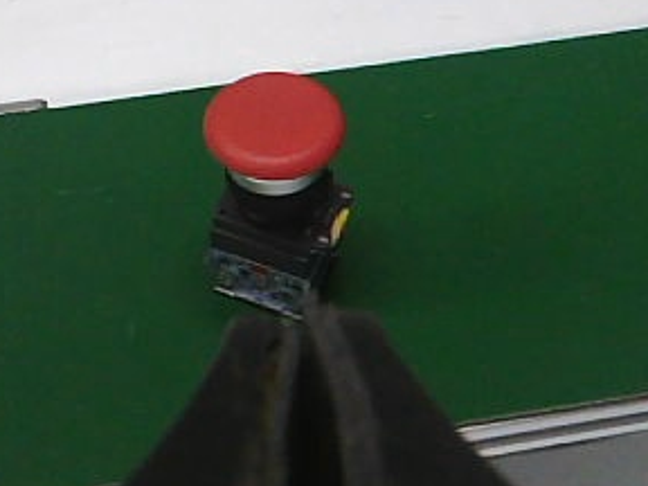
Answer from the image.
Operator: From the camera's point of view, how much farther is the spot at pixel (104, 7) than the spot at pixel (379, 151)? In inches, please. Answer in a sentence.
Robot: The depth gap between the spot at pixel (379, 151) and the farther spot at pixel (104, 7) is 5.5 inches.
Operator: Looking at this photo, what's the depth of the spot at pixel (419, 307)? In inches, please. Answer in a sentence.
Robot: The estimated depth of the spot at pixel (419, 307) from the camera is 13.8 inches.
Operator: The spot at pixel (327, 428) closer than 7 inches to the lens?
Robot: Yes.
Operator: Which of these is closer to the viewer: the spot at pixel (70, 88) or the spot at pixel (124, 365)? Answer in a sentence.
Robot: Depth-wise, of the spot at pixel (70, 88) and the spot at pixel (124, 365), the nearer is the spot at pixel (124, 365).
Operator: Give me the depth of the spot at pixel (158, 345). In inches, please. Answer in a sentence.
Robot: The depth of the spot at pixel (158, 345) is 13.4 inches.
